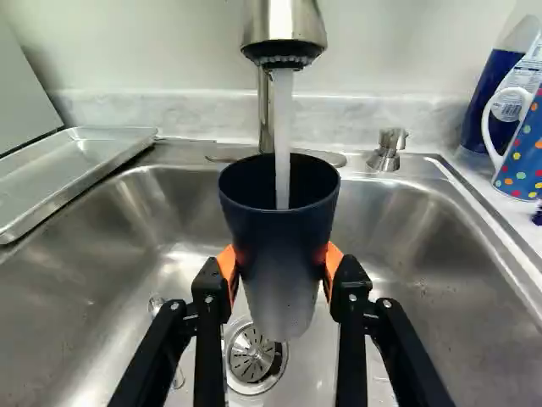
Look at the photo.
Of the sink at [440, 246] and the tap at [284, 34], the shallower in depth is the tap.
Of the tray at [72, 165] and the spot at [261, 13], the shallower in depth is the spot at [261, 13].
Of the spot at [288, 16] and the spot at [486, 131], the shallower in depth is the spot at [288, 16].
